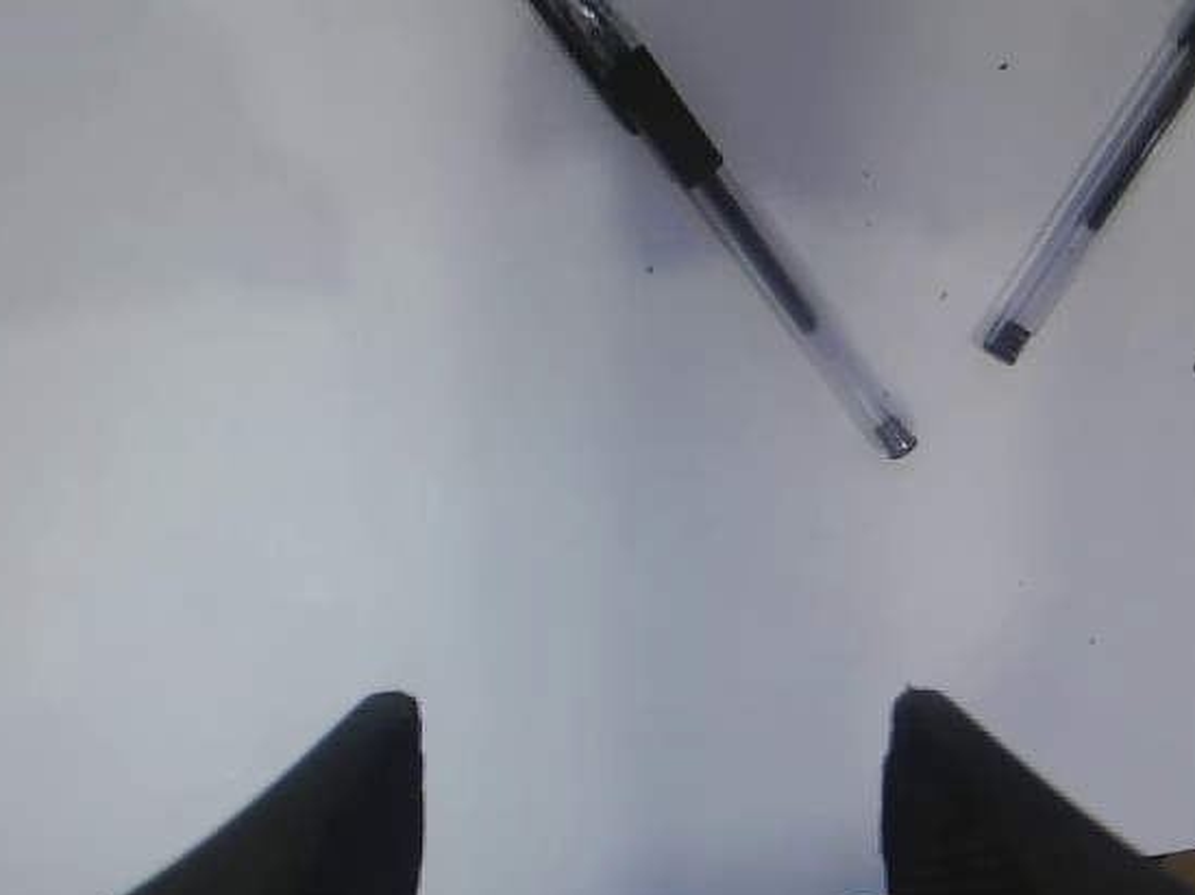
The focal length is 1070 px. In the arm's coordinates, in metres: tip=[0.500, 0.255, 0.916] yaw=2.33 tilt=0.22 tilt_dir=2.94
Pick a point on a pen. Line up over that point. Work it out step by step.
Pen: pixel (604, 44)
Spot straight below the gripper: (543, 479)
Offset right in the image ≈ 0.014 m
Offset up in the image ≈ 0.096 m
Image right, in the arm's axes = (cos(yaw), sin(yaw)) = (cos(2.33), sin(2.33)) = (-0.688, 0.725)
Image up, in the arm's axes = (-sin(yaw), cos(yaw)) = (-0.725, -0.688)
Move = offset right * image right + offset up * image up = 0.014 * (-0.688, 0.725) + 0.096 * (-0.725, -0.688) = (-0.079, -0.056) m
Goal = tip + move = (0.500, 0.255) + (-0.079, -0.056) = (0.421, 0.199) m
Length of the move = sqrt((-0.079)^2 + (-0.056)^2) = 0.097 m
Lined up before the move (within 0.02 m)? 0.097 >= 0.02, so no
